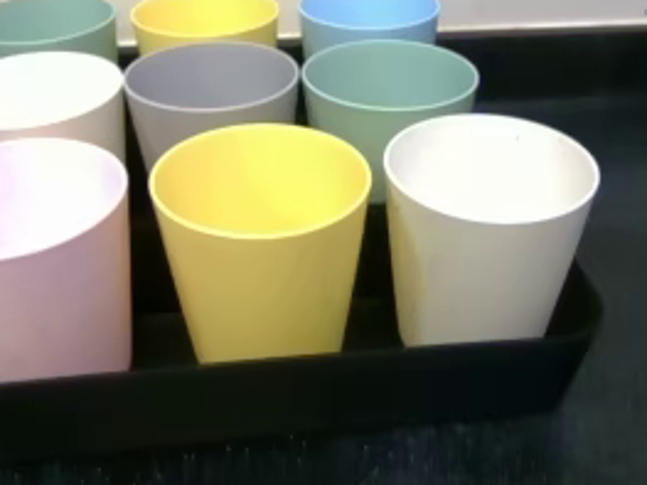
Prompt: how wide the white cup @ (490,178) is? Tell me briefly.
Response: Maybe 2.5 inches.

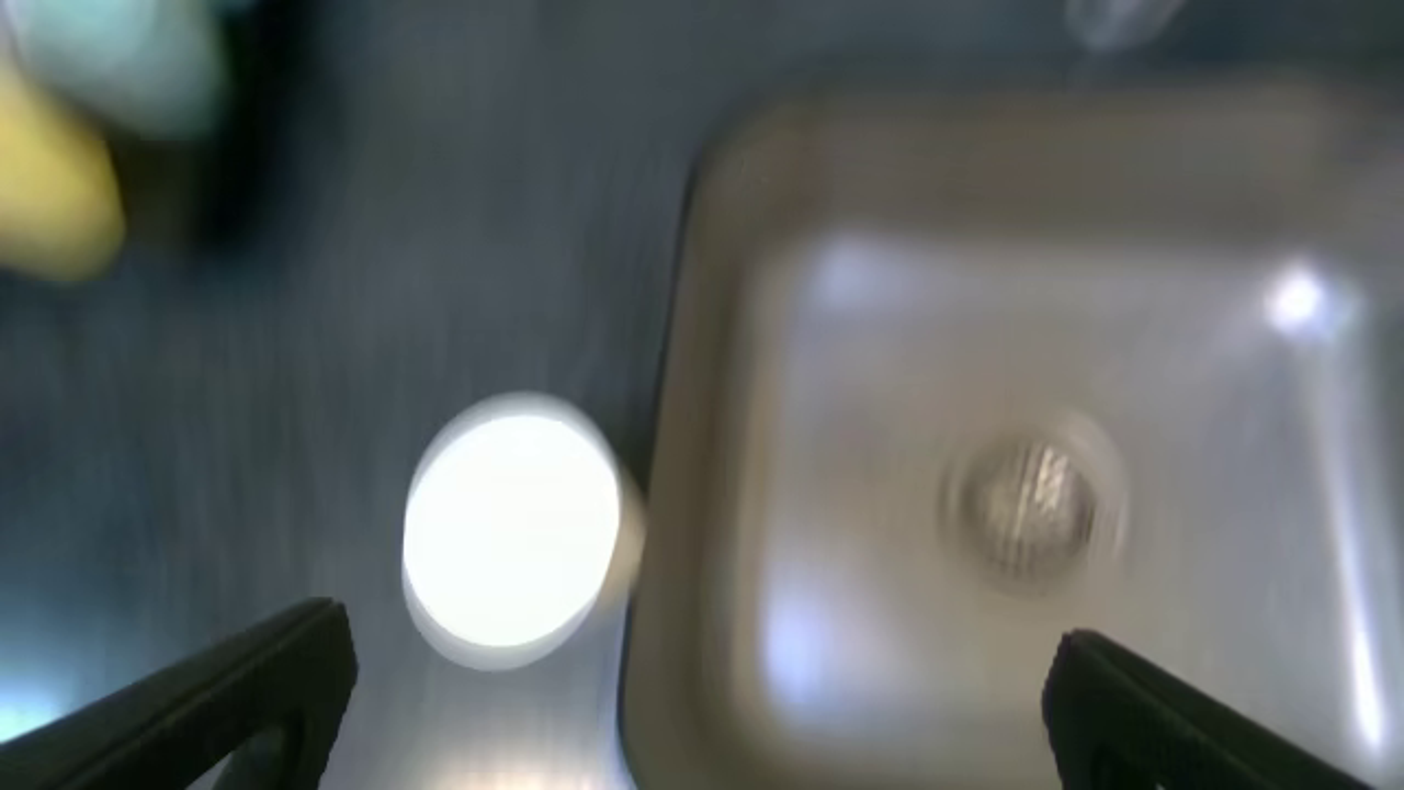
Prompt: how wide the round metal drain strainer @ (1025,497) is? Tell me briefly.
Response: Maybe 2.4 inches.

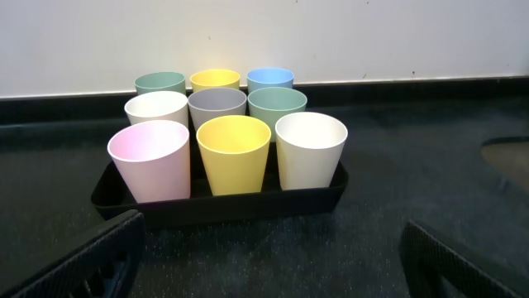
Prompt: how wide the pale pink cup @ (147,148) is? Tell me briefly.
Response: Maybe 2.6 inches.

